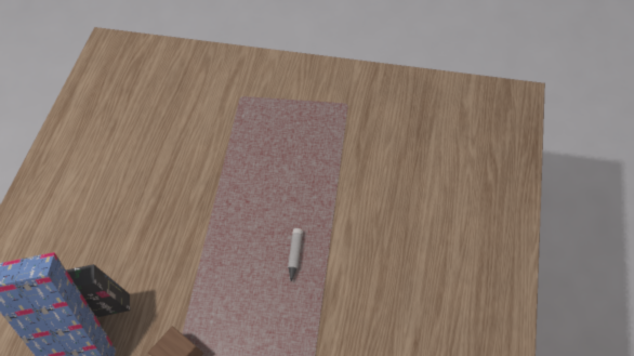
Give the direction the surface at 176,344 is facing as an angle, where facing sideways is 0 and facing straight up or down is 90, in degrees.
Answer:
90
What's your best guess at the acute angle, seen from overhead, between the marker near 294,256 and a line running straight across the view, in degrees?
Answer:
84
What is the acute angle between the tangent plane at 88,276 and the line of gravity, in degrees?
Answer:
87
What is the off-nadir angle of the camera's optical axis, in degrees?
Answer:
30
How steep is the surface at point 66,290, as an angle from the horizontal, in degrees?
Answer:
90
